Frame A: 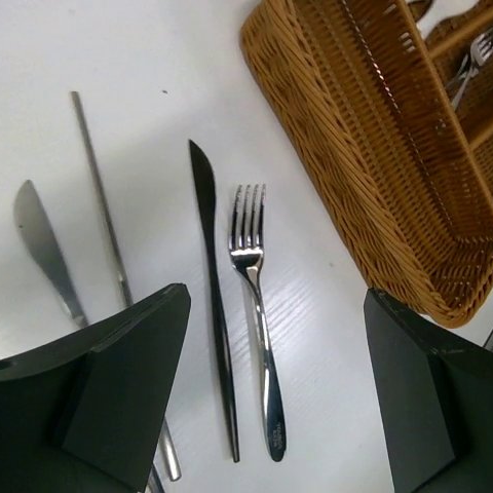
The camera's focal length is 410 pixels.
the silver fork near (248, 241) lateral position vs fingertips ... left: 2.4 cm
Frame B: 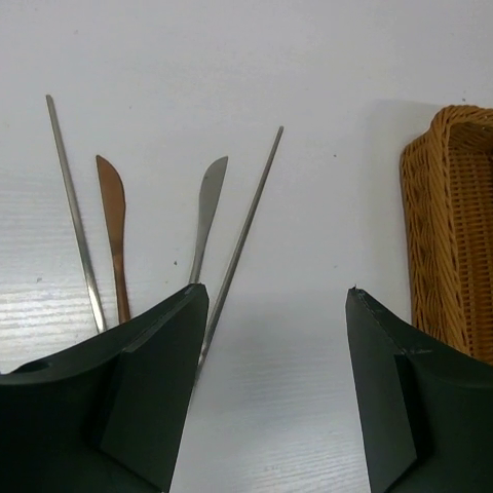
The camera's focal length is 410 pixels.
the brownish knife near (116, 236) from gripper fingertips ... 17.0 cm
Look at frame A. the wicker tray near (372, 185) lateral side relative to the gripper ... right
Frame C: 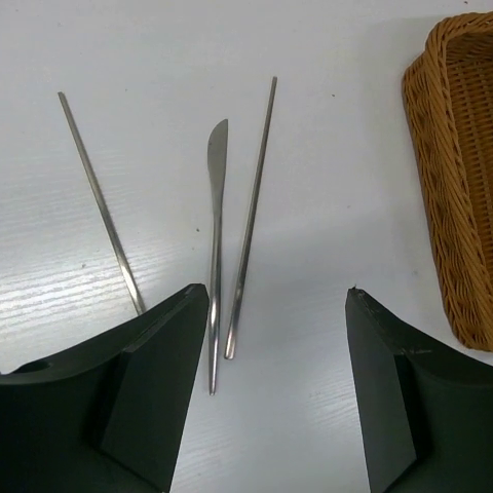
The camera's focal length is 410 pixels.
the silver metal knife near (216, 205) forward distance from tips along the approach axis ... 14.5 cm
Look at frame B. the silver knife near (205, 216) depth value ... 30.2 cm
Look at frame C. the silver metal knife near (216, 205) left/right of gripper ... left
